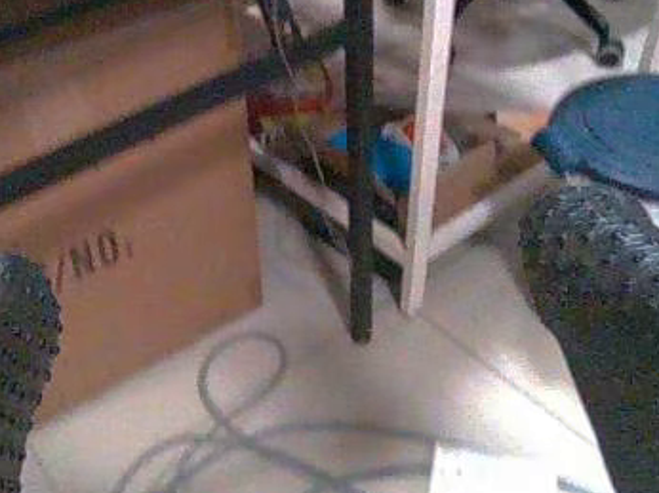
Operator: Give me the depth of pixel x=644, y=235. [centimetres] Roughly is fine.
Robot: Approximately 9 cm.
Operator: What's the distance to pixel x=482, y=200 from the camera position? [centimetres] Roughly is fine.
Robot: The depth is 113 cm.
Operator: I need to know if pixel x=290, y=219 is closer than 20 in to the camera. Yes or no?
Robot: no
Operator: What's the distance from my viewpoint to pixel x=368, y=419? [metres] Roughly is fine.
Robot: Approximately 0.99 m.
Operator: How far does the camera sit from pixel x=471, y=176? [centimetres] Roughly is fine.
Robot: It's about 114 cm away.
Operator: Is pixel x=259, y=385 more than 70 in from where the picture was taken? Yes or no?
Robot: no
